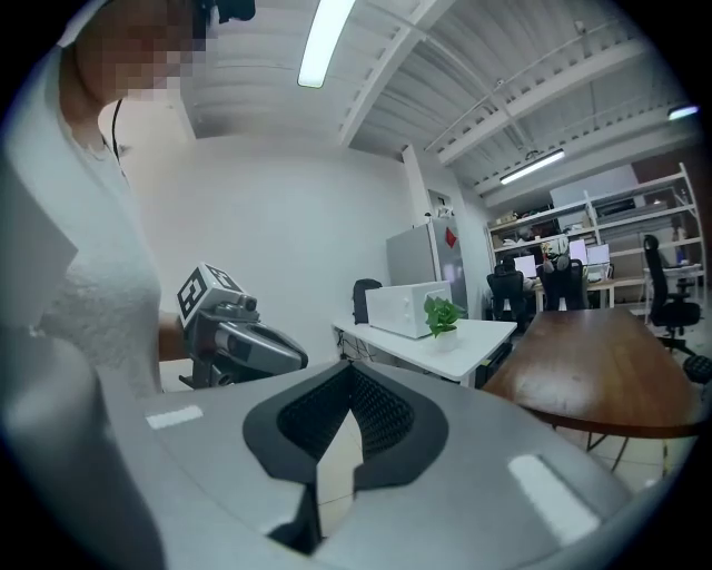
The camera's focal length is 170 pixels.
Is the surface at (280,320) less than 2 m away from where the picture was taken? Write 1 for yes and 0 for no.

1

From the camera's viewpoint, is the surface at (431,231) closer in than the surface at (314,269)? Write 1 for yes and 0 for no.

1

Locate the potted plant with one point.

(444,316)

